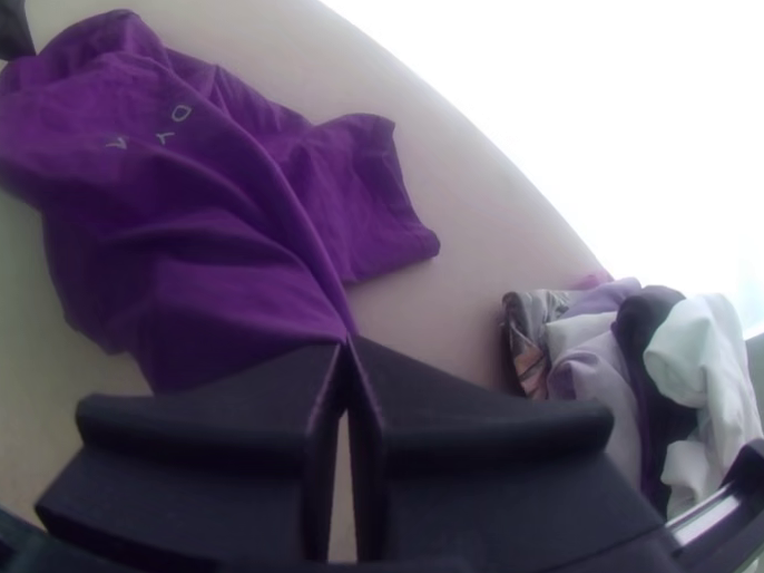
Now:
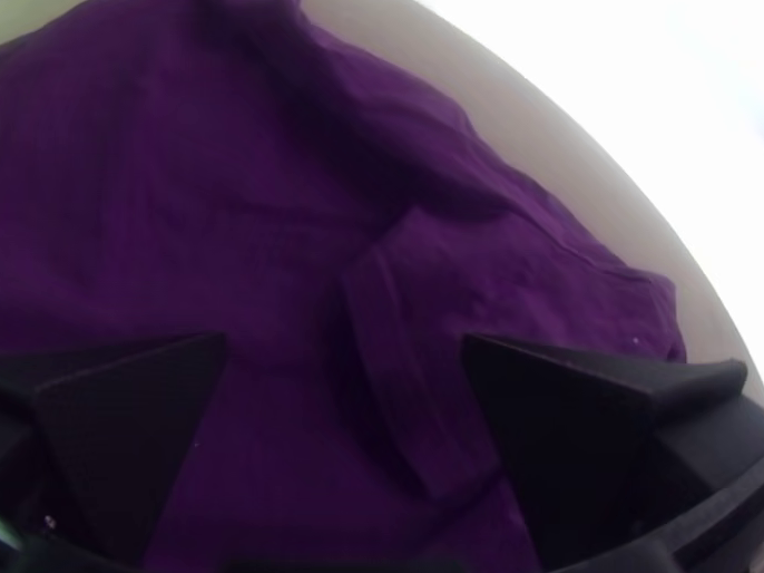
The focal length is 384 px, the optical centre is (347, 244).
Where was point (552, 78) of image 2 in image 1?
[380, 21]
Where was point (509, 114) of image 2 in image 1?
[324, 49]
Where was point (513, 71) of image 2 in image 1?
[341, 20]
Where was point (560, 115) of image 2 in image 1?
[372, 46]
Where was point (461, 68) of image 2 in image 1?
[297, 23]
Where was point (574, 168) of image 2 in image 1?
[369, 80]
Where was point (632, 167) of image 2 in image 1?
[433, 78]
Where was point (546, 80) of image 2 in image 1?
[370, 23]
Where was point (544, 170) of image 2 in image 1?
[341, 81]
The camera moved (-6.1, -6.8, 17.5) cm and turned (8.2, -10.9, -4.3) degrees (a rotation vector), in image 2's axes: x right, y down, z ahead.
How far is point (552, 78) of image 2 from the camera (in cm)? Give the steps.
Same point in image 1: (380, 21)
Lens distortion: too large to triangulate
Estimated depth ≈ 36.5 cm
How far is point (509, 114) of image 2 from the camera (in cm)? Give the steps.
Same point in image 1: (324, 49)
Lens distortion: too large to triangulate
Estimated depth ≈ 28.3 cm
